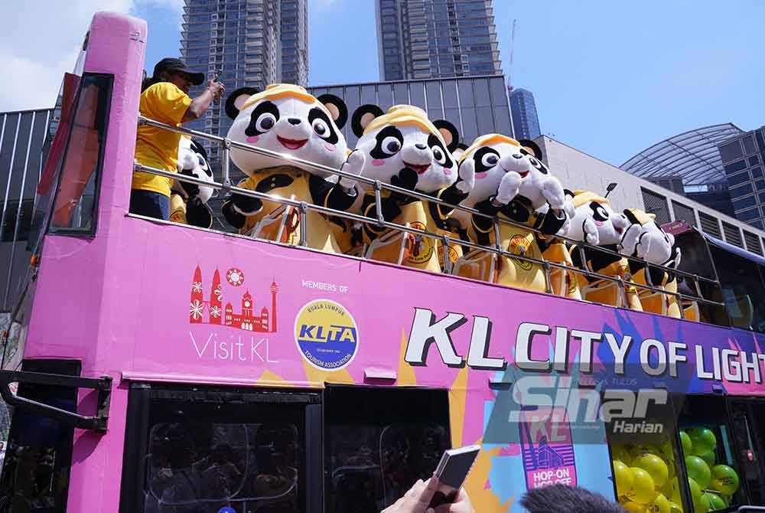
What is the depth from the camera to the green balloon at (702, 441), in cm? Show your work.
Opposite edges: (702, 426), (702, 455)
Physical size across the line of sight: about 26.9 cm
Apparent size = 455 - 426 = 29 px
Focal length: about 580 px
Depth = focal length * physical size / apparent size = 580 * 26.9 / 29 = 538.0 cm
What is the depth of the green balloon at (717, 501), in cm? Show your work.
Opposite edges: (706, 491), (710, 512)
Physical size across the line of sight: about 19.8 cm
Apparent size = sqrt((710 - 706)^2 + (512 - 491)^2) = 21 px
Depth = focal length * physical size / apparent size = 580 * 19.8 / 21 = 546.9 cm
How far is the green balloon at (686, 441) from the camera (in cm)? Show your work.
Opposite edges: (683, 430), (688, 455)
Physical size across the line of sight: about 22.9 cm
Apparent size = sqrt((688 - 683)^2 + (455 - 430)^2) = 25 px
Depth = focal length * physical size / apparent size = 580 * 22.9 / 25 = 531.3 cm
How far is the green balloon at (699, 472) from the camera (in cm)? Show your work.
Opposite edges: (685, 457), (710, 482)
Physical size across the line of sight: about 31.4 cm
Apparent size = sqrt((710 - 685)^2 + (482 - 457)^2) = 35 px
Depth = focal length * physical size / apparent size = 580 * 31.4 / 35 = 520.3 cm
